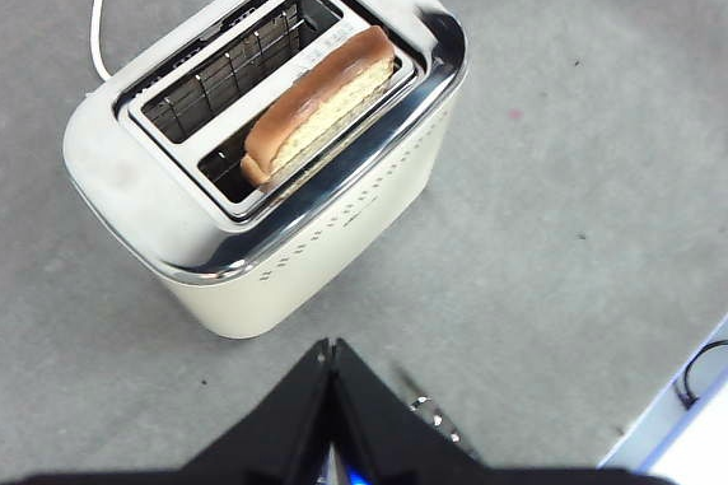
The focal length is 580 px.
Can I get the width of the bread?
3.2 cm.
What's the depth to the toaster?
31.6 cm.
longest dimension the bread
10.8 cm.
